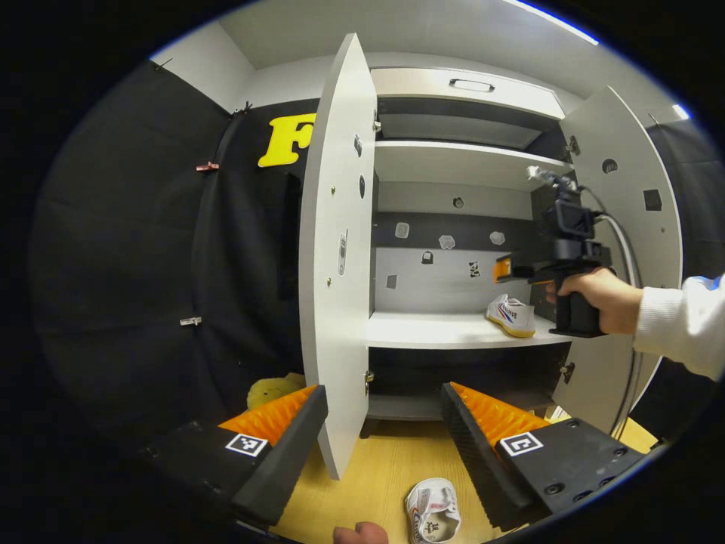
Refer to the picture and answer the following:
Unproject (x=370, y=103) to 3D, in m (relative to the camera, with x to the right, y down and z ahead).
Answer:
(0.006, -0.362, 0.352)

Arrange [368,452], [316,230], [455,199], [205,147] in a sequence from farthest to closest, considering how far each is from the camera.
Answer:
[205,147] → [455,199] → [368,452] → [316,230]

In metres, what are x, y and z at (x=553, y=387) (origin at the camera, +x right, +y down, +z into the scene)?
(0.456, 0.324, 0.385)

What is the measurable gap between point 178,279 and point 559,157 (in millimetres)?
1293

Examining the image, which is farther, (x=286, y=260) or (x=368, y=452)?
(x=286, y=260)

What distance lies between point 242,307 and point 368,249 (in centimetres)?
71.7

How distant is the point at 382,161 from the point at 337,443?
633 mm

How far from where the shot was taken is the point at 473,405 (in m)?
0.105

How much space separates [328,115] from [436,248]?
56.3 cm

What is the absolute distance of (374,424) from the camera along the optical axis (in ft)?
1.614

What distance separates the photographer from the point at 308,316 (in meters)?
0.196

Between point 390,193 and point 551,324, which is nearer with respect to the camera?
point 551,324

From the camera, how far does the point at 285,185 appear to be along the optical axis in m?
0.860

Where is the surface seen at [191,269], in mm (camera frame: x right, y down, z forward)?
(-695, -14, 801)

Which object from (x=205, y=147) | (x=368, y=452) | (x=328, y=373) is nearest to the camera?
(x=328, y=373)

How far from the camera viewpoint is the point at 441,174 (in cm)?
58.1

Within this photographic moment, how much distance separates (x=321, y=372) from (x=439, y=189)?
2.162ft

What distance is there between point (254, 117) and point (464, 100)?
981 millimetres

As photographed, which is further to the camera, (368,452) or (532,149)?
(532,149)

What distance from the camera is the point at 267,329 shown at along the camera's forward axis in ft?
2.934

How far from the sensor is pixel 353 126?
265 mm

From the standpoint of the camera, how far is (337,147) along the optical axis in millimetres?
219

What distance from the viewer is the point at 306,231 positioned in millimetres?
192
